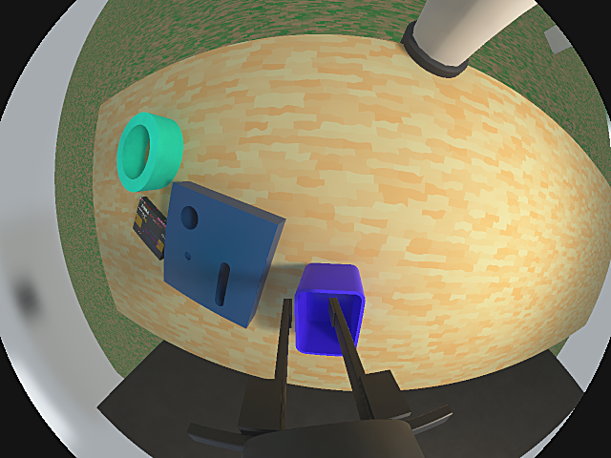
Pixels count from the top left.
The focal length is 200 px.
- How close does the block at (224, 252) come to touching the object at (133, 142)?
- 2.8 centimetres
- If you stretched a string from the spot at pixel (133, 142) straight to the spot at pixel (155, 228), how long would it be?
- 13.9 centimetres
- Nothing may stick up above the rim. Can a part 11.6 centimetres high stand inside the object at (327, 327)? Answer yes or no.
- No
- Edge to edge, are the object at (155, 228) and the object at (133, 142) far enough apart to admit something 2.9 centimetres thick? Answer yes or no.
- No
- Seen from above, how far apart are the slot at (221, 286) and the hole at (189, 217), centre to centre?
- 9.0 centimetres
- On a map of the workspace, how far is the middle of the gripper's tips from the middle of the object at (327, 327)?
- 4.4 centimetres
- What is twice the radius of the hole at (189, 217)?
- 2.9 centimetres
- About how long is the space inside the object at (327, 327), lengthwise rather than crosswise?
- 8.1 centimetres
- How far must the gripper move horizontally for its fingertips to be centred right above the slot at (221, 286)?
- 11.6 centimetres
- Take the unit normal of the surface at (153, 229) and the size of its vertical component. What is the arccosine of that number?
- 0°
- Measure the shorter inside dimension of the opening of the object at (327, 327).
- 5.9 centimetres
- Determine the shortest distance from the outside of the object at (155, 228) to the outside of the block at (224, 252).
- 1.0 centimetres
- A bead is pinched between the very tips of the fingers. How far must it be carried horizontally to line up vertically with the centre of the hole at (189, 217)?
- 16.1 centimetres
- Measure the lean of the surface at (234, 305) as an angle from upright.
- 90°
